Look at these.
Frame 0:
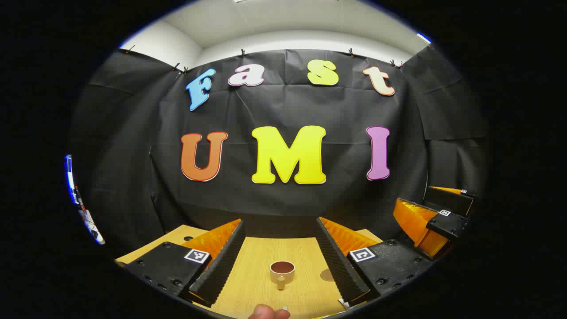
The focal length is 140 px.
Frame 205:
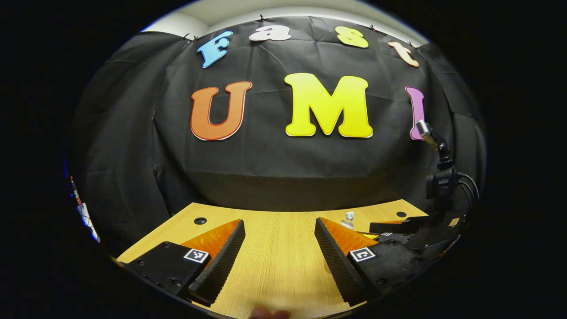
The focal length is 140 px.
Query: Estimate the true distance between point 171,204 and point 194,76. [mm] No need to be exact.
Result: 711 millimetres
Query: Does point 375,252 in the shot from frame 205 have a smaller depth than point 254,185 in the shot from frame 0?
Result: Yes
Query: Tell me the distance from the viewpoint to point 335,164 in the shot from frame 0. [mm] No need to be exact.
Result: 582 millimetres
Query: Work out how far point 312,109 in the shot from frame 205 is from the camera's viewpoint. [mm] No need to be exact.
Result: 480 millimetres
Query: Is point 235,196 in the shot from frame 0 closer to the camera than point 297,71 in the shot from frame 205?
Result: No
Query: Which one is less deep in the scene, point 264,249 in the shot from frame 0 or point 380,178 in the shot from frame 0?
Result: Point 264,249 in the shot from frame 0
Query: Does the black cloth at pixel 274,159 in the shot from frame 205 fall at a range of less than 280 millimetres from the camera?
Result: No
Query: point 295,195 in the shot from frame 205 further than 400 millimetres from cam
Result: Yes
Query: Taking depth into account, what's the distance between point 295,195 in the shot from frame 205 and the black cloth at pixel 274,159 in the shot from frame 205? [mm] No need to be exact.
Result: 173 millimetres
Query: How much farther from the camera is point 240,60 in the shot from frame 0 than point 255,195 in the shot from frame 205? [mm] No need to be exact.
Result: 92 millimetres
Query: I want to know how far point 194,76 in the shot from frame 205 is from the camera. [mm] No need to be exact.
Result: 471 millimetres
